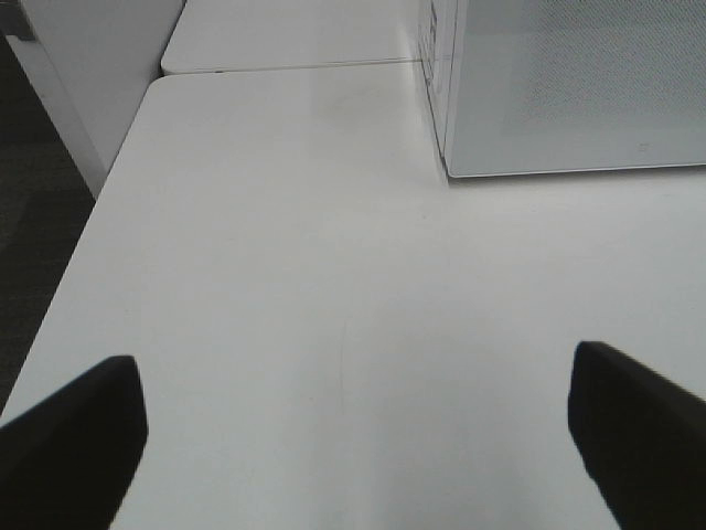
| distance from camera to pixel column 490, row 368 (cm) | 40.9 |
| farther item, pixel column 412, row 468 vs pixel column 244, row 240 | pixel column 244, row 240 |
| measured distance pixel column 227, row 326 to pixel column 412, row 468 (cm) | 18.5 |
